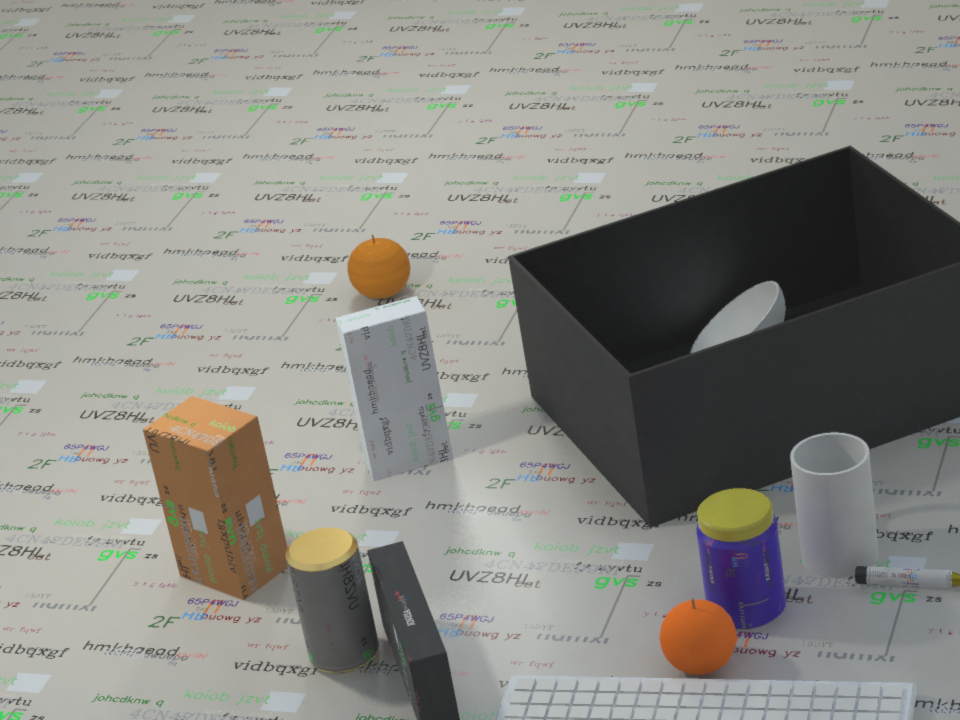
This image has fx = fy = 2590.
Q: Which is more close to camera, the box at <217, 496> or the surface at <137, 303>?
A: the box at <217, 496>
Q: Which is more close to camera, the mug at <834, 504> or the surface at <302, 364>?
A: the mug at <834, 504>
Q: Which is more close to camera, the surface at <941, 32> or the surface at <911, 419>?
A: the surface at <911, 419>
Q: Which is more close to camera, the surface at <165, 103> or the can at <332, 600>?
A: the can at <332, 600>
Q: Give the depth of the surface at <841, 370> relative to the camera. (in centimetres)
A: 251 centimeters
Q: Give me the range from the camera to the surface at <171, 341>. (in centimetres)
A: 299 centimeters
